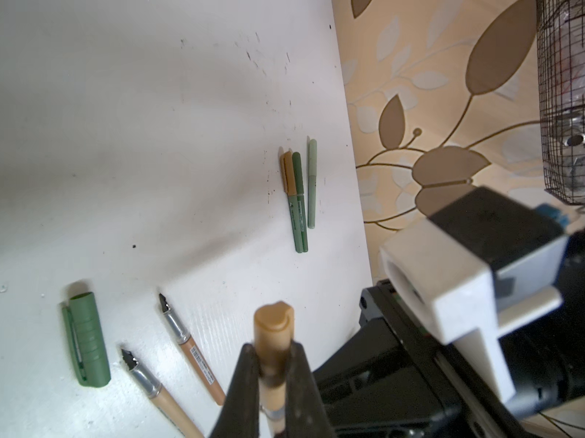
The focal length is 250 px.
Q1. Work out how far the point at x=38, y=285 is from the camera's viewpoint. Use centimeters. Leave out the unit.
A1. 13.3

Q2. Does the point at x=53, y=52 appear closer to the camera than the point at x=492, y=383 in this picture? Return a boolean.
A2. false

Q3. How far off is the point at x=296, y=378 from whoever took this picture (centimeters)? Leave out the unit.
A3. 7.3

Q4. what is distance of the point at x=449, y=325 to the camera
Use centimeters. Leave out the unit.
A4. 8.8

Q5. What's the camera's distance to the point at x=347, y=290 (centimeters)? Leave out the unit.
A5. 50.7

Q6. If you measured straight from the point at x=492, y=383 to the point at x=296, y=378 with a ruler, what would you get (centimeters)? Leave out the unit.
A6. 10.0

